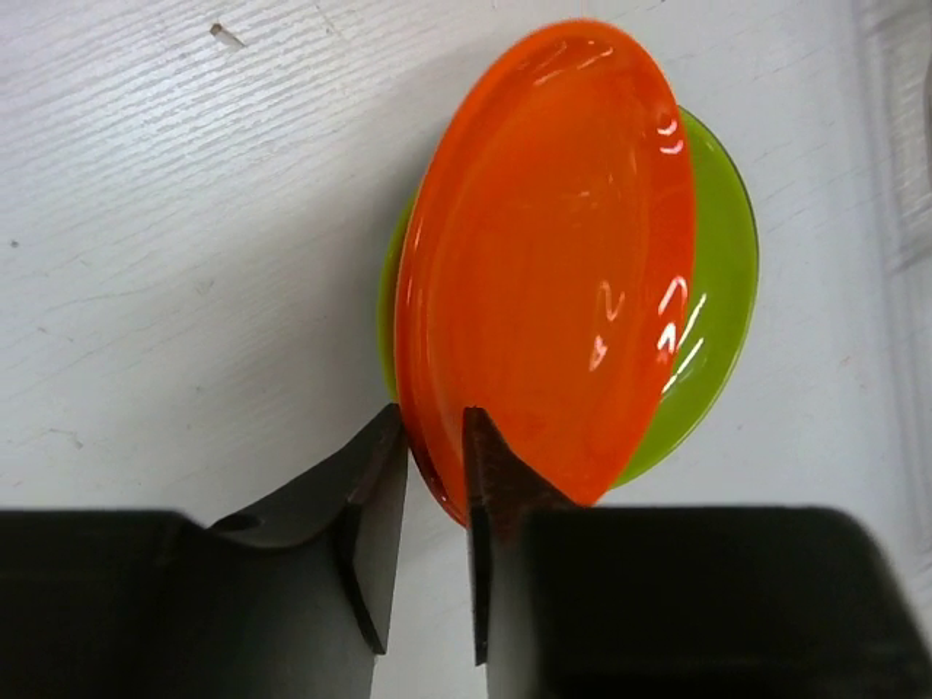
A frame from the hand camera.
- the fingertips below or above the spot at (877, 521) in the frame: above
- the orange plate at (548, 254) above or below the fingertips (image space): above
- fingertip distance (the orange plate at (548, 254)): 66 millimetres
